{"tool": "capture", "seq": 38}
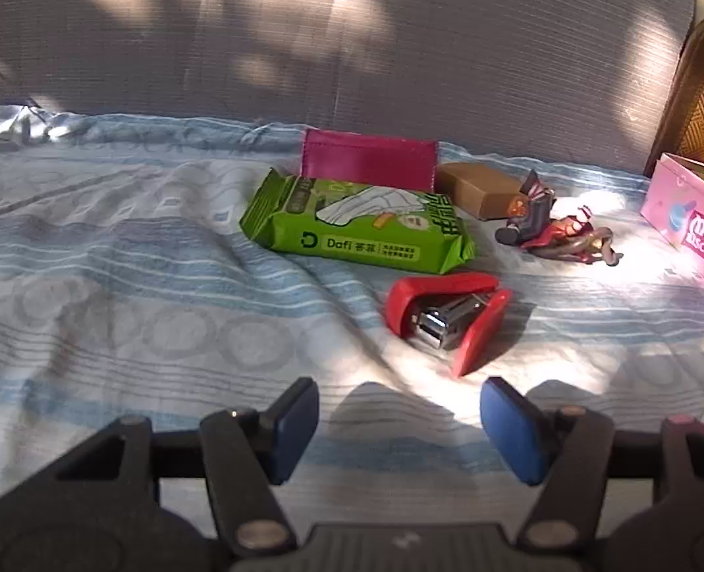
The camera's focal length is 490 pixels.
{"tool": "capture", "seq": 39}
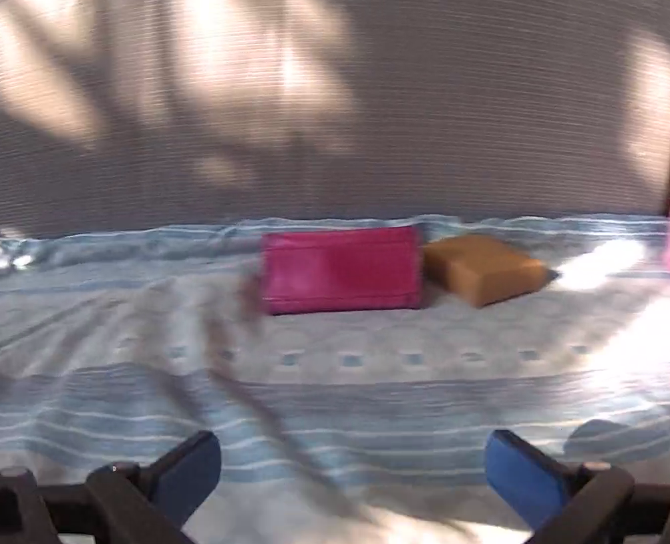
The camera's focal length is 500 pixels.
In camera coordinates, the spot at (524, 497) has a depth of 10 cm.
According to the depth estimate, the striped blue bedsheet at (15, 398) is 23 cm from the camera.
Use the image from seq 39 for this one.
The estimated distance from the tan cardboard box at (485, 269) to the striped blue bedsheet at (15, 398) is 30 cm.
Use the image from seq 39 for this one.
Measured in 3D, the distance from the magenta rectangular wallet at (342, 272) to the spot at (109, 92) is 25 cm.
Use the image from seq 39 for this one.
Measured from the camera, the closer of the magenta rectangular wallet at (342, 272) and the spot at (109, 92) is the magenta rectangular wallet at (342, 272).
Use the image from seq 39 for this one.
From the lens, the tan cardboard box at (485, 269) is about 32 cm away.
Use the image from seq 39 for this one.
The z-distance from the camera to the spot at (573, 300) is 32 cm.
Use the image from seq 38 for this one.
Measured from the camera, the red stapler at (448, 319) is 21 cm away.
